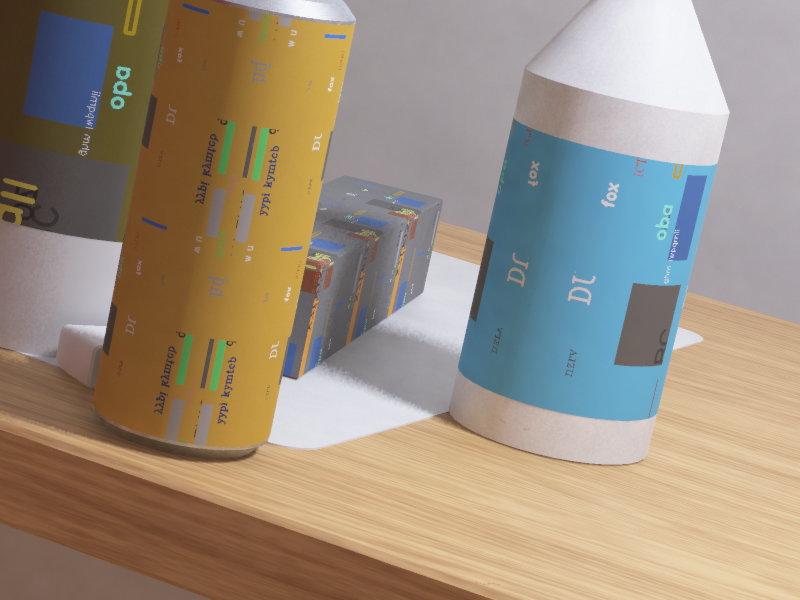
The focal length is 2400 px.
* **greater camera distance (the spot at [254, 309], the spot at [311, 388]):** the spot at [311, 388]
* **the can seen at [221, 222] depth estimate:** 26.4 in
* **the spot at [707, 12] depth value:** 50.5 in
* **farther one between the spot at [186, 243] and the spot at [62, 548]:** the spot at [62, 548]
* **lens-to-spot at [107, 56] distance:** 29.2 in
